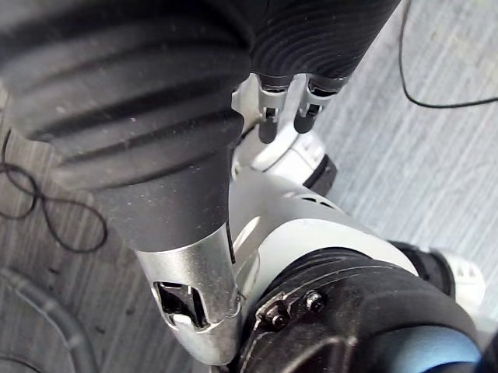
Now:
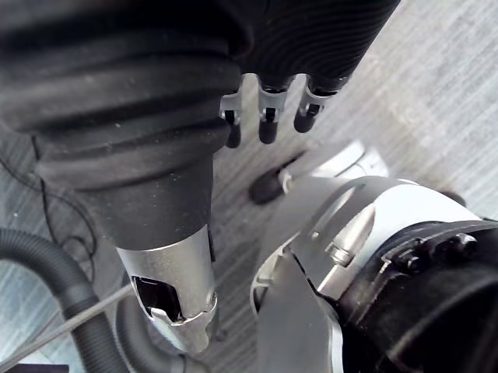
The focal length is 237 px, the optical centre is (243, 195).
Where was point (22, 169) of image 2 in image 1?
out of view
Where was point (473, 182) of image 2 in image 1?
[355, 201]
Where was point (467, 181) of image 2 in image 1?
[351, 203]
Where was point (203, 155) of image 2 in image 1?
on the gripper
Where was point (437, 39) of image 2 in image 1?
[287, 102]
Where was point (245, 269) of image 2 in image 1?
hidden
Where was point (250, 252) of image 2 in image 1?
hidden
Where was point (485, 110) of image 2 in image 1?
[344, 146]
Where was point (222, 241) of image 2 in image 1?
hidden
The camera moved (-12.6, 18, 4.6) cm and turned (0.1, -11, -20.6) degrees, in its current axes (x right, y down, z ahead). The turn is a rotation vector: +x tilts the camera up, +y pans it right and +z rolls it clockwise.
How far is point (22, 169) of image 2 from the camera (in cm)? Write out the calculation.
Match in image 1: out of view, so can't triangulate
Depth by eye ≈ 72.8 cm
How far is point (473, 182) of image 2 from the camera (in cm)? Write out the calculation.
Match in image 1: (355, 201)
Lens distortion: small
Corrected for the turn = (355, 201) rotated by (-0.1, 11, 20.6) degrees = (405, 255)
Parallax in y = 255 − 182 = 73 px
Pixels from centre = 255 − 195 = 60 px
Depth = (focal length × move down − pixels from centre × move ahead) / parallax = (237 × 18 − 60 × 4.6) / 73 = (4266 − 276) / 73 = 3990 / 73 = 54.7 cm
